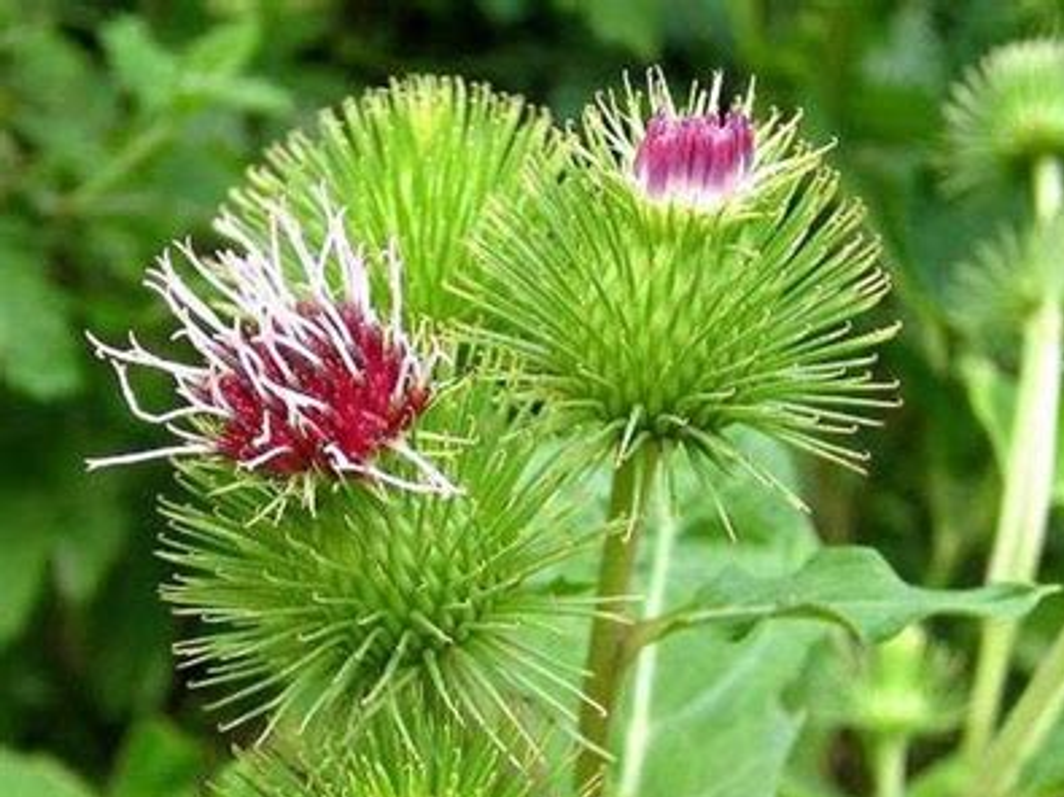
Query: Measure the width of the flower stem seen at (1022, 480) from the image. In m, please.
Result: 0.005 m.
Query: Judging by the image, how wide do you think the green bract seen at (690, 300) is? In m, please.
Result: 0.034 m.
Query: hey which is further back, the pink and white florets seen at (286, 359) or the flower stem seen at (1022, 480)
Result: The flower stem.
Query: how far away is the small green bud seen at (386, 585) from the camera in this shot
In m, please.
Result: 0.305 m.
Query: 0.013 m of clearance, enough for the pink and white florets seen at (286, 359)?
Result: No.
Query: Give me the longest visible dimension of the flower stem seen at (1022, 480). In m, please.
Result: 0.062 m.
